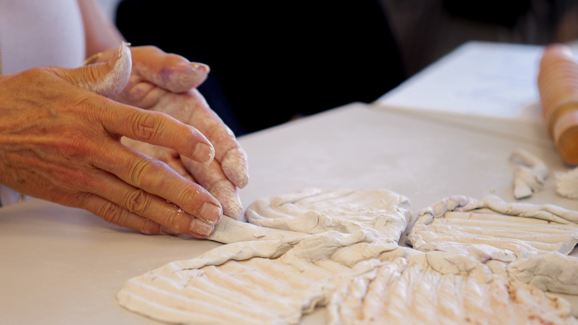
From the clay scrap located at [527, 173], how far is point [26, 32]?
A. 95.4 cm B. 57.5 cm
B. 57.5 cm
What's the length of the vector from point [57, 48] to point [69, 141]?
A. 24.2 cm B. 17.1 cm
A. 24.2 cm
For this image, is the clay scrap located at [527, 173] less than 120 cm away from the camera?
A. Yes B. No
A. Yes
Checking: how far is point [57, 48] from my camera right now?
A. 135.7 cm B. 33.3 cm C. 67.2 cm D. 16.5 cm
C. 67.2 cm
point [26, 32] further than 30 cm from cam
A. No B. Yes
B. Yes
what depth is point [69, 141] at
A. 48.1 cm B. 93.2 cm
A. 48.1 cm
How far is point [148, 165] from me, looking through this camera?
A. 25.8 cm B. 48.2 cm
B. 48.2 cm
